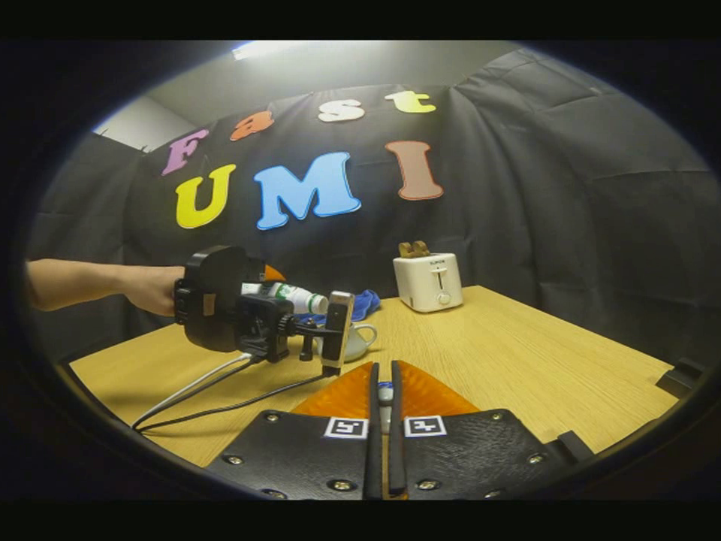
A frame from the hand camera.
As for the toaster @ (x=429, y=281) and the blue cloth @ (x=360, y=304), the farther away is the blue cloth.
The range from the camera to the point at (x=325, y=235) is 76.6 cm.
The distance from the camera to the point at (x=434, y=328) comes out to 42.1 cm.
